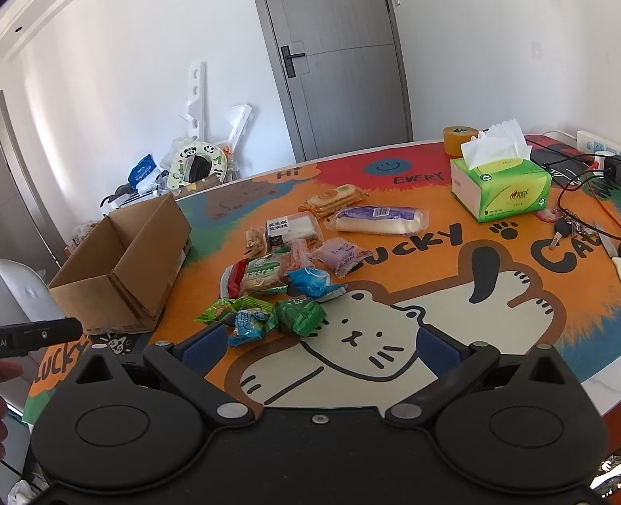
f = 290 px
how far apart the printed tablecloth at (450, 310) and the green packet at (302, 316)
~141 mm

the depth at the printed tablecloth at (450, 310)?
~259 mm

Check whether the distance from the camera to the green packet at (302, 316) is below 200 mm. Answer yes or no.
no

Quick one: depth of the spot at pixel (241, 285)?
~334 mm

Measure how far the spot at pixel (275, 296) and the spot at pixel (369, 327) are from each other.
~117 mm

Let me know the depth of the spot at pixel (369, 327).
~270 mm

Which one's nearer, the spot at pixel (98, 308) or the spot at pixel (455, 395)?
the spot at pixel (455, 395)

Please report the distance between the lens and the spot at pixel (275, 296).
~334 mm

